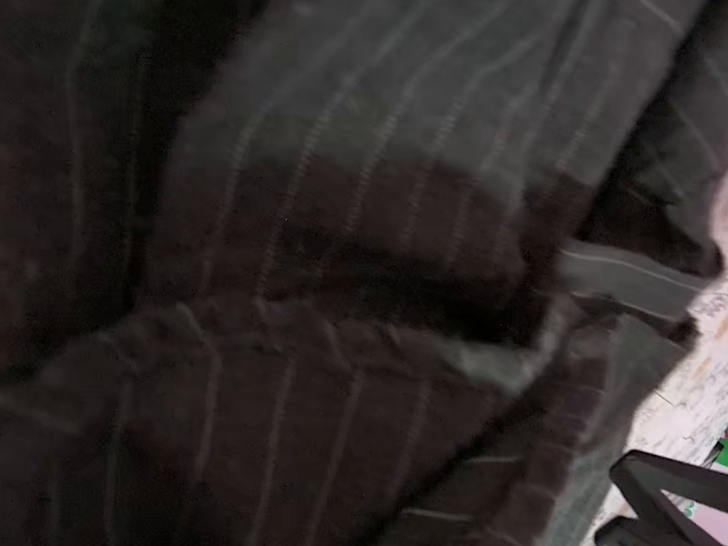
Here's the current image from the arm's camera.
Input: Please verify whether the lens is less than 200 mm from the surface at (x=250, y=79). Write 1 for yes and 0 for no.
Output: 1
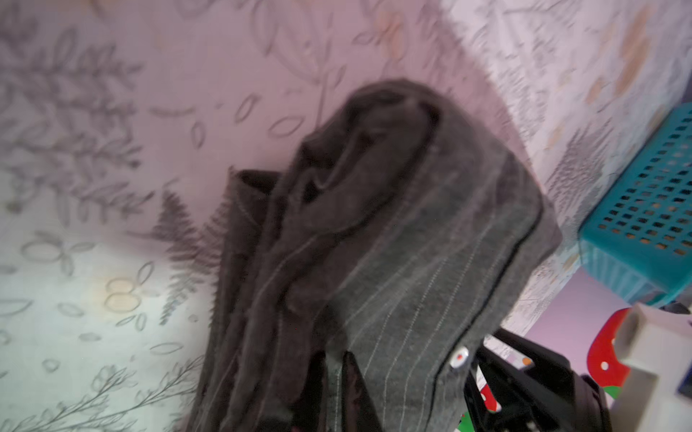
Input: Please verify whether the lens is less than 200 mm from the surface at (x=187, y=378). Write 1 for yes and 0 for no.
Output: 1
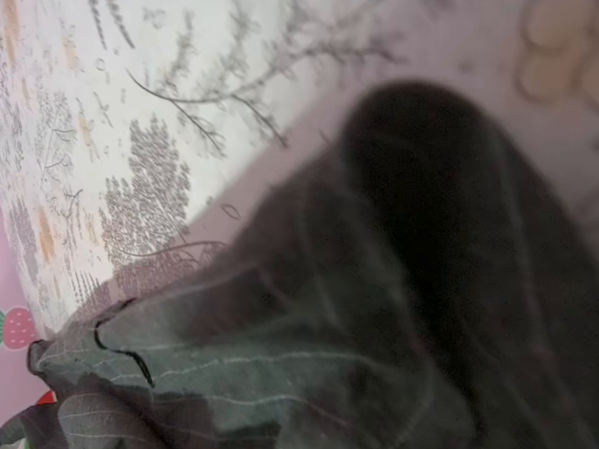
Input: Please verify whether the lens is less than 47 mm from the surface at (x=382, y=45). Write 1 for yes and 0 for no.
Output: 0
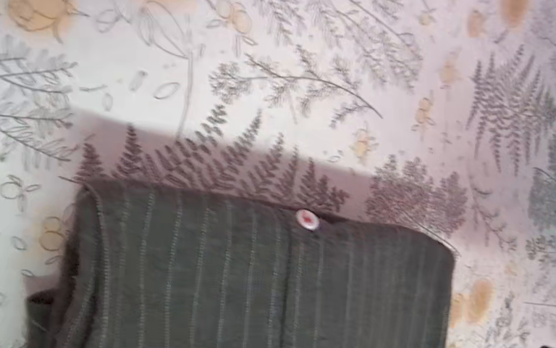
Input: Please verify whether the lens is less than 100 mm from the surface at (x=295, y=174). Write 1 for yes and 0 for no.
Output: 0
